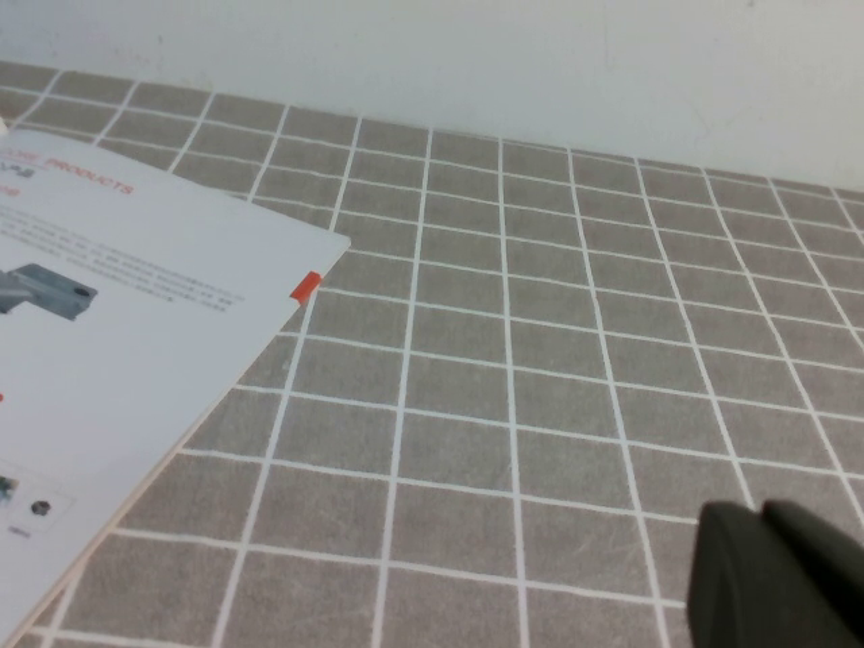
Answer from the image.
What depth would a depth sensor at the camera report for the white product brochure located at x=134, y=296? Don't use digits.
Fifteen inches.

